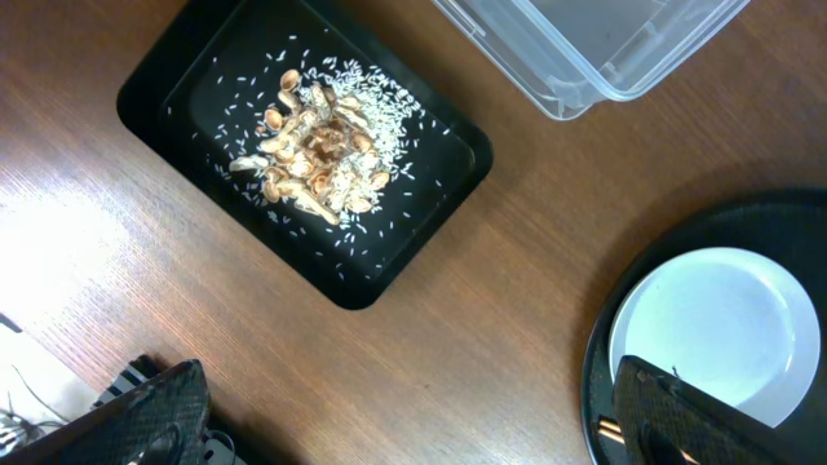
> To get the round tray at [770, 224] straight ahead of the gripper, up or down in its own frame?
Down.
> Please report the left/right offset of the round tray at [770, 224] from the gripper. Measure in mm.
323 millimetres to the right.
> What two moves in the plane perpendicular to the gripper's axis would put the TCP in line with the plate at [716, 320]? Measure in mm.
279 millimetres to the right / 170 millimetres down.
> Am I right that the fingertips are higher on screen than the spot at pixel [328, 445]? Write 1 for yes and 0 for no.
1.
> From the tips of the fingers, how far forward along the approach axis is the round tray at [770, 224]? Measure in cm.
About 27.3 centimetres.
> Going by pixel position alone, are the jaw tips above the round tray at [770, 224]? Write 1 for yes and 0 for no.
0.
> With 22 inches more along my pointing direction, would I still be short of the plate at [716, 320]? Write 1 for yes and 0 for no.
0
